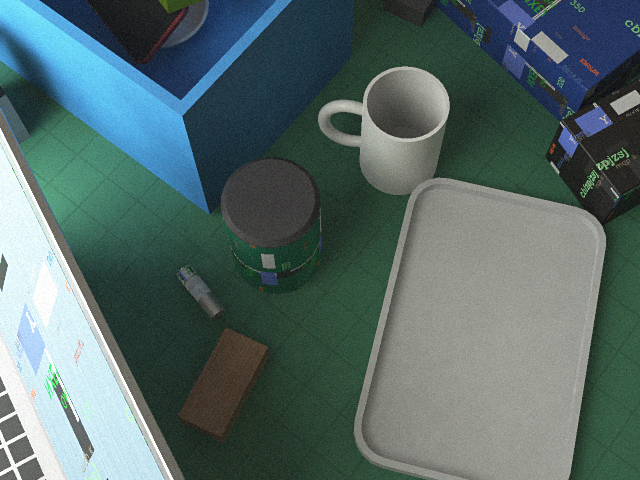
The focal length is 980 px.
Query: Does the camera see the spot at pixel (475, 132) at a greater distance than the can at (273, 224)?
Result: yes
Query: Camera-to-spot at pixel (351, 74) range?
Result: ~0.89 m
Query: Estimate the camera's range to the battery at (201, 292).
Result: ~0.79 m
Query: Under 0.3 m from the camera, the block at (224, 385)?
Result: no
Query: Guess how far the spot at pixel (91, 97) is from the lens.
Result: ~0.79 m
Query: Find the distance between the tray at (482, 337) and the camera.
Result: ~0.79 m
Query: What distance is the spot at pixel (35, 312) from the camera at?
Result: ~0.69 m
